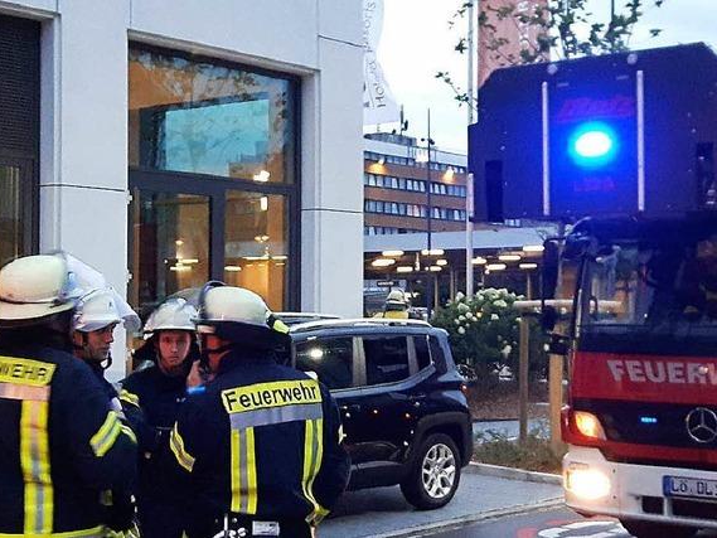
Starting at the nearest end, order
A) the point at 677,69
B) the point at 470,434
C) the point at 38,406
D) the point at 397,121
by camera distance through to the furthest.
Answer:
the point at 38,406 → the point at 677,69 → the point at 470,434 → the point at 397,121

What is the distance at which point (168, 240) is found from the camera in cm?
1323

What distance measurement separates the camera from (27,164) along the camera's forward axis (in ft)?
37.6

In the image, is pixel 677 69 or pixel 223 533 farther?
pixel 677 69

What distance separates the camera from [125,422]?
12.8 ft

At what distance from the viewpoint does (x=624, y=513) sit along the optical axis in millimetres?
7684

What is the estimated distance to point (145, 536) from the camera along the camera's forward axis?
4498mm

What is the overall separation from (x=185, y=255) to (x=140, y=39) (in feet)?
8.51

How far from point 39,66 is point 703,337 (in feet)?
24.0

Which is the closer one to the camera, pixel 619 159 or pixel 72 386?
pixel 72 386

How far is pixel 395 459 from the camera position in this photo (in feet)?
32.7

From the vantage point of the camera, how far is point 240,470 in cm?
386

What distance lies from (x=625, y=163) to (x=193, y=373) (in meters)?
3.35

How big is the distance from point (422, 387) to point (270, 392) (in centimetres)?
651

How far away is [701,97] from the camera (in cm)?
689

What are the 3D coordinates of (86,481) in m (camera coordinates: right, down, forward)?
(-0.88, 0.69, 3.67)

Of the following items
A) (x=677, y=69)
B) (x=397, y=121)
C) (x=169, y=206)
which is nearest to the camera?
(x=677, y=69)

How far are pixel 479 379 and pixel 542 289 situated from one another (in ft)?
38.6

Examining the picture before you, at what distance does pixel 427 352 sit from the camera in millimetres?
10601

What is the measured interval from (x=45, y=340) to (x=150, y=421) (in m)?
1.50

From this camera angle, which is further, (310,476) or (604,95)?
(604,95)

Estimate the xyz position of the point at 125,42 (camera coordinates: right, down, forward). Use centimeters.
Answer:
(-247, -240, 1199)

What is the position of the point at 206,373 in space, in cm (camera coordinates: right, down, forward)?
(-67, 46, 494)
